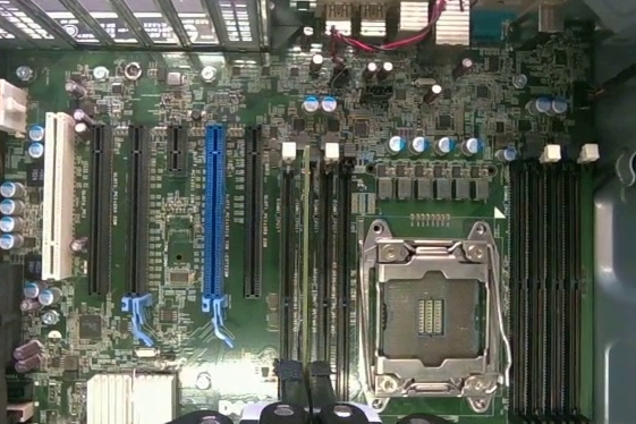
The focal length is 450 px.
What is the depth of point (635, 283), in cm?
22.3
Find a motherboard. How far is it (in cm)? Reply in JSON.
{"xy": [371, 214], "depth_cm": 24.4}
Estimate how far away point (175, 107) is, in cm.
24.4
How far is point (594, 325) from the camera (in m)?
0.245
